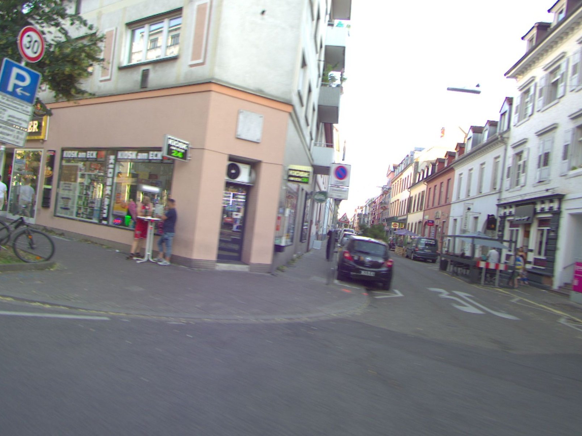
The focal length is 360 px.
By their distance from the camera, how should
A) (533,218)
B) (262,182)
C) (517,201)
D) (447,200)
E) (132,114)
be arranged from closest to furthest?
(262,182) → (132,114) → (533,218) → (517,201) → (447,200)

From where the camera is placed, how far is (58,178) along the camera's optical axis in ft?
40.9

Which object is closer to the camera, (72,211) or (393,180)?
(72,211)

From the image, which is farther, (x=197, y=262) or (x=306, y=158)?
(x=306, y=158)

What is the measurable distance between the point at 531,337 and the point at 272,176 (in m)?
6.77

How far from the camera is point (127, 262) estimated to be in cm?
861

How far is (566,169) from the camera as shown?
16.3 meters

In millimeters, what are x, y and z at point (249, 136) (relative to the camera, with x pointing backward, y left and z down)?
(-9387, 1074, -2031)

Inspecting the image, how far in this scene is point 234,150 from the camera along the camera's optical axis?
9.25m

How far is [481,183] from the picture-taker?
2689cm

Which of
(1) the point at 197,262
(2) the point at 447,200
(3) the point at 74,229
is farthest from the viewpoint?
(2) the point at 447,200

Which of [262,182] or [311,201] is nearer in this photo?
[262,182]

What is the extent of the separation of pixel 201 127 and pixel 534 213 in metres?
17.6

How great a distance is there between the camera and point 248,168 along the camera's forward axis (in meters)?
9.82

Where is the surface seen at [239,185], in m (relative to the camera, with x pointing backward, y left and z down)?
(-10.14, 1.45, -0.88)

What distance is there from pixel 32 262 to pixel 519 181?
23848 mm

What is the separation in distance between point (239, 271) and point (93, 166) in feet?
20.1

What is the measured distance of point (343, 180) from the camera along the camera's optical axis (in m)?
9.74

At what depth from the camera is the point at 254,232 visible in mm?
9675

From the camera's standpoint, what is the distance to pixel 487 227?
81.9 feet

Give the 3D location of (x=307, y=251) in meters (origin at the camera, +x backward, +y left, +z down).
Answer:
(-20.54, -0.93, 1.87)

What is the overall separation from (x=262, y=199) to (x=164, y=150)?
2713mm

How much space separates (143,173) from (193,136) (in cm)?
725
